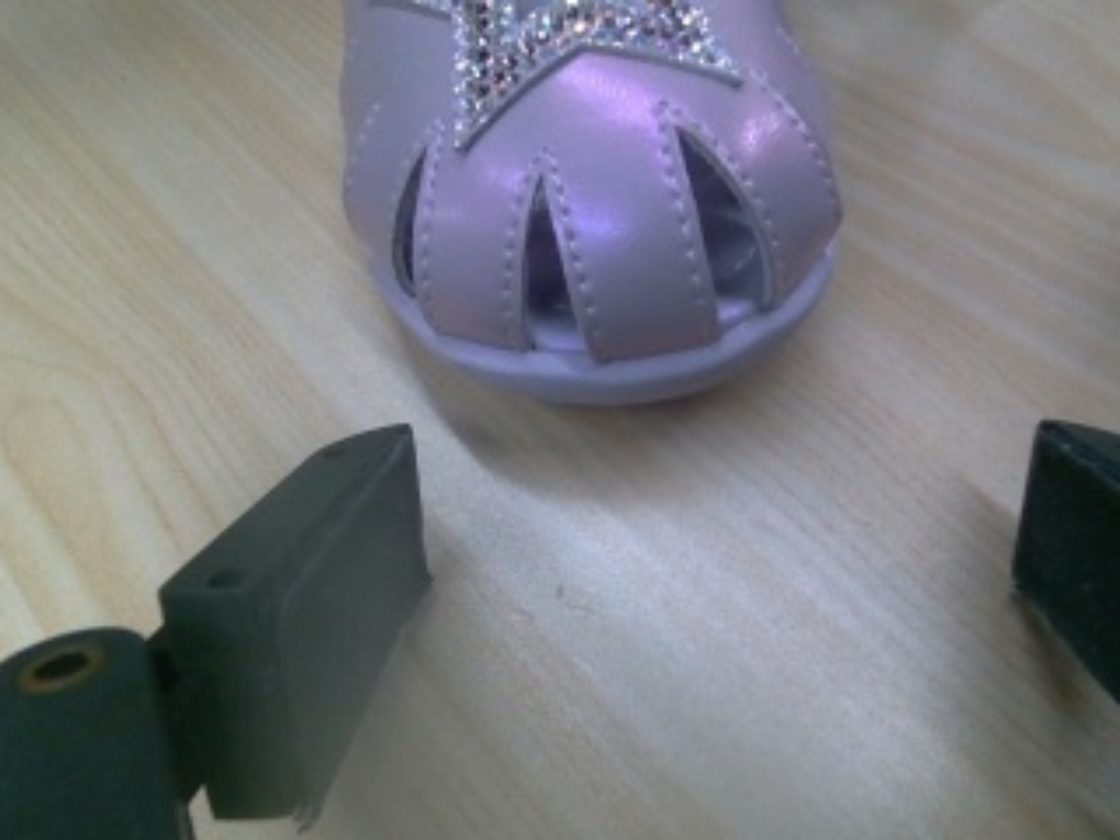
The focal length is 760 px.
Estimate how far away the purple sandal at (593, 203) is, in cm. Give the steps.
Physical span ≈ 6.1 cm
Edges: (348, 203), (838, 203)
Apparent span = 838 - 348 = 490 px
Distance = focal length × physical span / apparent span = 760 × 6.1 / 490 = 9.5 cm
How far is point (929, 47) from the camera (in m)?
0.155
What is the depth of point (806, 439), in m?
0.113
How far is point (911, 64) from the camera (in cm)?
15.2
